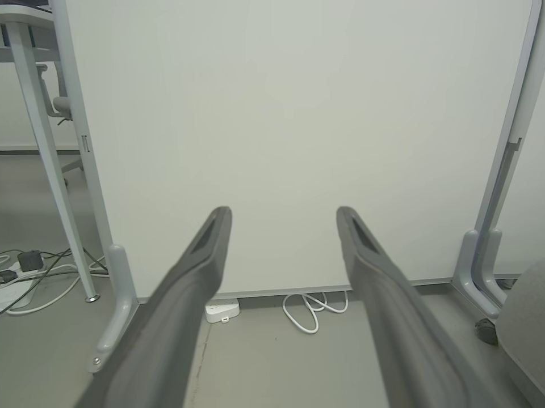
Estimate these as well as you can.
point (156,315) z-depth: 0.07 m
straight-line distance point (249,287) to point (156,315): 0.74 m
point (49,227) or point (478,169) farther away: point (49,227)
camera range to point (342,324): 0.76 m
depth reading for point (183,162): 0.64 m
